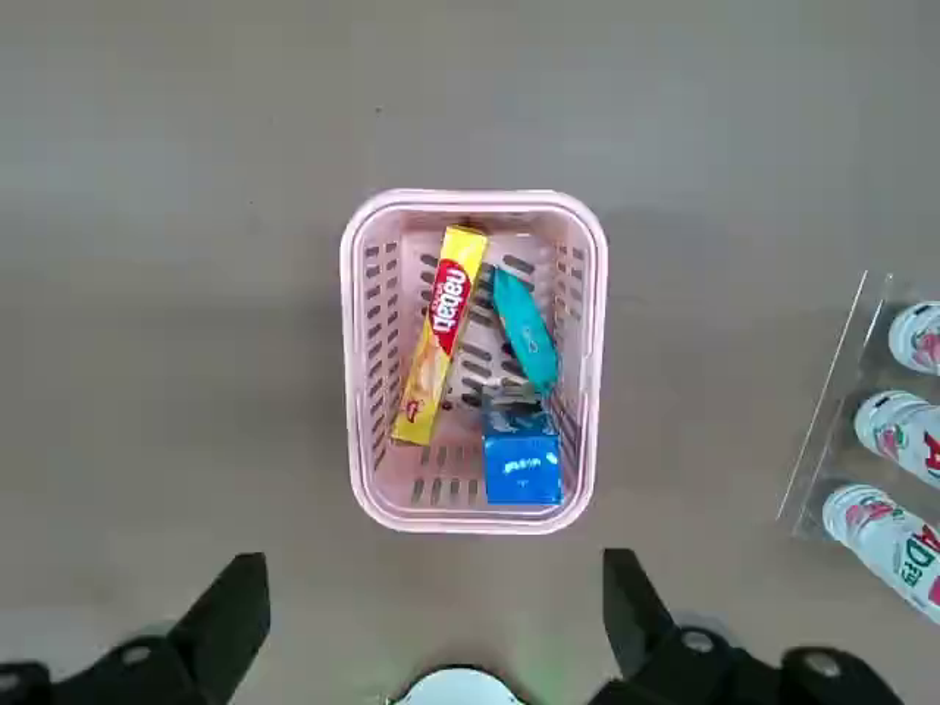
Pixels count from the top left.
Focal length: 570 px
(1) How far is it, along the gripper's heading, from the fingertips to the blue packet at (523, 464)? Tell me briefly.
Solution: Around 0.273 metres forward.
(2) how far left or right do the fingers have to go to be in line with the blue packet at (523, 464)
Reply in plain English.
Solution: 0.047 metres right to line up with the blue packet at (523, 464).
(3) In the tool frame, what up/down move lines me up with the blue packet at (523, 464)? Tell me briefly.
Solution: You'd move 0.061 metres down.
